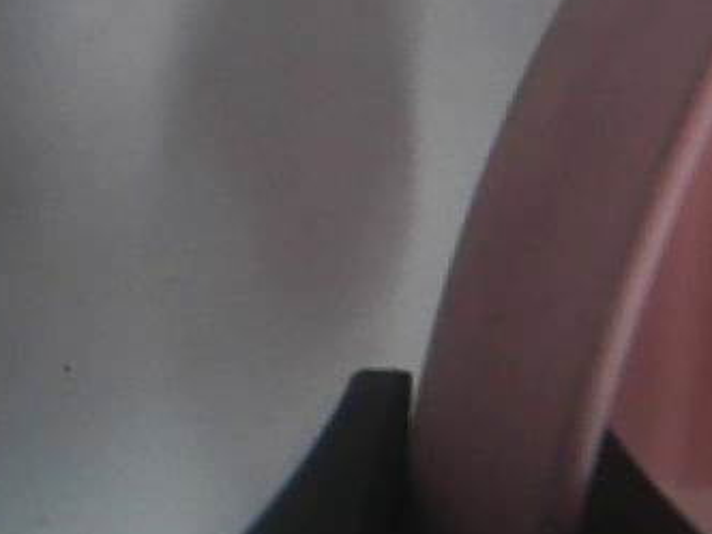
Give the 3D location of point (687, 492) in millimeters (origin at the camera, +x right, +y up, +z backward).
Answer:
(47, -32, -152)

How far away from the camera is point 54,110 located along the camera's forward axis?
0.534 feet

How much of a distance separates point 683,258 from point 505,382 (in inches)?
2.62

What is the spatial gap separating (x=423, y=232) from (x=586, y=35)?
0.14 metres

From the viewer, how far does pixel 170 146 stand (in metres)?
0.18

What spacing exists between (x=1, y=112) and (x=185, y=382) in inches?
2.20

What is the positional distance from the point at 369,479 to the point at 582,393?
23mm

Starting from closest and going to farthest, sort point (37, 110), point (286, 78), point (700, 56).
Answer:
point (700, 56) → point (37, 110) → point (286, 78)

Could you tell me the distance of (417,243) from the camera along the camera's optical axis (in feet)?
0.73

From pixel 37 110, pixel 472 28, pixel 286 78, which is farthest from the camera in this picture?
pixel 472 28

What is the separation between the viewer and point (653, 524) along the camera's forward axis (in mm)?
84

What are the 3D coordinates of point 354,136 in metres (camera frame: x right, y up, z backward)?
(0.000, 0.025, -0.205)

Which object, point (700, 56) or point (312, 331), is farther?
point (312, 331)

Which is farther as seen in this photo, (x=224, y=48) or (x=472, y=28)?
(x=472, y=28)

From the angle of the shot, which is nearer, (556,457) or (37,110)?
(556,457)

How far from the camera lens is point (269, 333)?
19.9 cm

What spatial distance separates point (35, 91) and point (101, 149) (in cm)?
1.4

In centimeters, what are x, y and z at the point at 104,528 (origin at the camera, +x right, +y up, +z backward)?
(-4.0, -4.1, -18.2)

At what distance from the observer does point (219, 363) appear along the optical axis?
19.2 centimetres

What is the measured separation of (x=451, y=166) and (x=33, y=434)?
0.324ft

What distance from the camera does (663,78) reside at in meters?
0.07

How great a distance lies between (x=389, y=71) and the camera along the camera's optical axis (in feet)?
0.68

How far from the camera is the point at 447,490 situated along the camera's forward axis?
0.09 meters
